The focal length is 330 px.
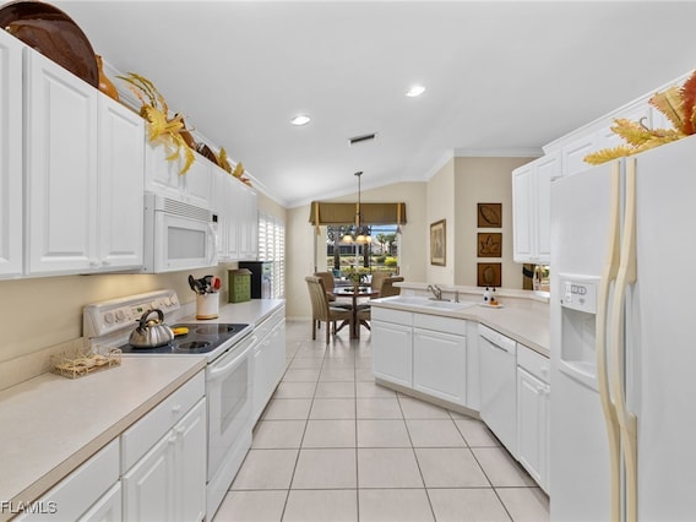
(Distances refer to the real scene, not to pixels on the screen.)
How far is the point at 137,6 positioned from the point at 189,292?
2.13 metres

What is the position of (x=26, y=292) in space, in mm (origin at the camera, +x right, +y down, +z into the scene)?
(-1382, 135, 1512)

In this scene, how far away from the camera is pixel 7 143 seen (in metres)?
1.10

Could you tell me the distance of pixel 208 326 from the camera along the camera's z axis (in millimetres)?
2426

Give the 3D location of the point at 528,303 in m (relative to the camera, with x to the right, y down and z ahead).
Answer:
(1.70, 0.40, 3.04)

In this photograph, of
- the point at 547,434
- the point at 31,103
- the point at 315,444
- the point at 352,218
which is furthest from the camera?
the point at 352,218

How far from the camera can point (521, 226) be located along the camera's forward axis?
284 cm

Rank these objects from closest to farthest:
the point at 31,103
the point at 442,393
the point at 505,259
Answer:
the point at 31,103 < the point at 442,393 < the point at 505,259

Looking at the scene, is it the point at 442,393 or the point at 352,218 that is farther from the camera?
the point at 352,218

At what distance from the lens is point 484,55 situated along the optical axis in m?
2.36

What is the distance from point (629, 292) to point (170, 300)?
8.77 feet

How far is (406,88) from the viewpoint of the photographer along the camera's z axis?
2.84 metres

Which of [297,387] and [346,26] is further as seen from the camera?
[297,387]

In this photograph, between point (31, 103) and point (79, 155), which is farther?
point (79, 155)

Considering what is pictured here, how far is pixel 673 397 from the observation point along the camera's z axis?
0.87 meters

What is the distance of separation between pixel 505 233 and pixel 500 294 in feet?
5.25

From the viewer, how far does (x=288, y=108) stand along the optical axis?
2889 mm

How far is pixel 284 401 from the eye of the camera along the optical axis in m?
3.23

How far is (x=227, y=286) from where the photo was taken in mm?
3873

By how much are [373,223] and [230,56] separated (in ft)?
15.8

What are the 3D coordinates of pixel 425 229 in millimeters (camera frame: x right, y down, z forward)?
(1566, -621, 6558)

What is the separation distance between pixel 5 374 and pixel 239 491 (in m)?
1.32

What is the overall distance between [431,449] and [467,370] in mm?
704
